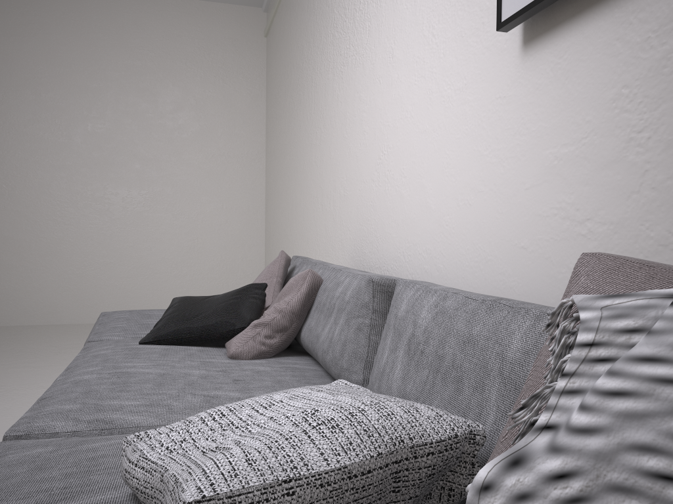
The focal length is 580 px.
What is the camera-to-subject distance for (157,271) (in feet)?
18.9

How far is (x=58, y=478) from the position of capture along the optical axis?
0.95m

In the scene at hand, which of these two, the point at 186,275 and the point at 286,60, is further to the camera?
the point at 186,275

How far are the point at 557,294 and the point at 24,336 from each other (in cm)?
488

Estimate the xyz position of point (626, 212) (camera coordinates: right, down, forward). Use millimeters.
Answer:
(494, -75, 1077)

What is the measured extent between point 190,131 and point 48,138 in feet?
4.22

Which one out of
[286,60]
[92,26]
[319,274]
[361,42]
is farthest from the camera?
[92,26]

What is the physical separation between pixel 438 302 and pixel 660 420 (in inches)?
30.9

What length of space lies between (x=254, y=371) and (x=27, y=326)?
15.1 feet

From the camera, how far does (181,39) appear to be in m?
5.78

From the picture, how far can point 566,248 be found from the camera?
1246mm

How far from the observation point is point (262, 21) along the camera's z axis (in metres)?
6.00

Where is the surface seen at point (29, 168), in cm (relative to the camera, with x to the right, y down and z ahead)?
(-308, -79, 543)

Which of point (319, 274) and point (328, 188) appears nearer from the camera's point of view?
point (319, 274)

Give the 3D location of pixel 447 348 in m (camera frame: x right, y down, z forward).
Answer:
(0.15, 0.17, 1.02)

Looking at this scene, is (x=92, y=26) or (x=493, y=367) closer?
(x=493, y=367)

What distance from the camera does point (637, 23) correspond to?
3.45 feet

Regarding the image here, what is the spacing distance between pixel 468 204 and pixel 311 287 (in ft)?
1.97

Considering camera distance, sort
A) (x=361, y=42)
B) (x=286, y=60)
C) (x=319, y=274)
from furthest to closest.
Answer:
(x=286, y=60) → (x=361, y=42) → (x=319, y=274)

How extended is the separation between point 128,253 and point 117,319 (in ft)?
11.2

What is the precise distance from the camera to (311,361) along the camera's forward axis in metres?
1.92

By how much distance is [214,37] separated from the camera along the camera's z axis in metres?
5.87

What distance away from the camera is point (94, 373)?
166 cm
